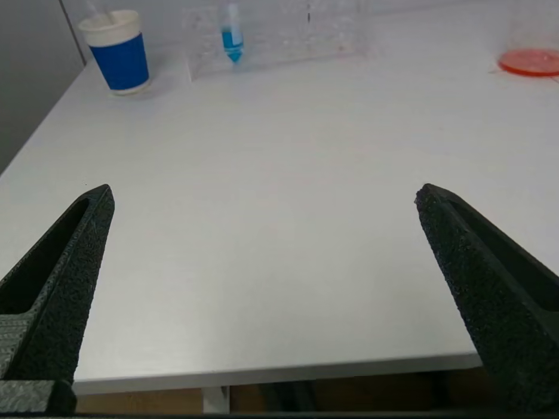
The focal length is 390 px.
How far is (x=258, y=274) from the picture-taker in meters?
0.265

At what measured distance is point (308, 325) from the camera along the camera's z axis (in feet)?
0.769

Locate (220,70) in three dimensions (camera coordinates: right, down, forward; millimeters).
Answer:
(-84, -198, 538)

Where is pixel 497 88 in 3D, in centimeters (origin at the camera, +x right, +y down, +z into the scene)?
(22.3, -12.6, 42.3)

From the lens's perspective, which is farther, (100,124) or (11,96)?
(11,96)

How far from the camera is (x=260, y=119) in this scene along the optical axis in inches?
16.63

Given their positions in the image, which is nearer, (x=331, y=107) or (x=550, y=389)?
(x=550, y=389)

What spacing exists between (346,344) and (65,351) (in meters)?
0.173

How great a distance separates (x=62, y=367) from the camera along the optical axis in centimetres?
8.0

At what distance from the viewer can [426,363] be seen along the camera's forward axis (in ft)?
0.718

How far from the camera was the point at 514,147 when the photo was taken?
0.347 meters

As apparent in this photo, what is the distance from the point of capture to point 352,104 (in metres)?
0.427

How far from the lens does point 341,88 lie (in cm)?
45.8

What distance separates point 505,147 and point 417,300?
185 mm

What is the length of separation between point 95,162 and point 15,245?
4.77 inches

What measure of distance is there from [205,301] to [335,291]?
8.5 cm

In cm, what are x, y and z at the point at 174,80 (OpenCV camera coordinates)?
(-14.8, -18.1, 52.6)

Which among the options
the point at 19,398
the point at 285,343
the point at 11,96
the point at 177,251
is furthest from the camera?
the point at 11,96

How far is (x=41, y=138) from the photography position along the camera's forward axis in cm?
44.4

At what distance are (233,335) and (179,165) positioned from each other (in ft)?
0.648

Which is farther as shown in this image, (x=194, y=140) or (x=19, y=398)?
(x=194, y=140)

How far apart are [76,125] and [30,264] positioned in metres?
0.444

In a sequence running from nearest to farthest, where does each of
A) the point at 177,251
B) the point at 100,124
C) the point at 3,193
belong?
1. the point at 177,251
2. the point at 3,193
3. the point at 100,124
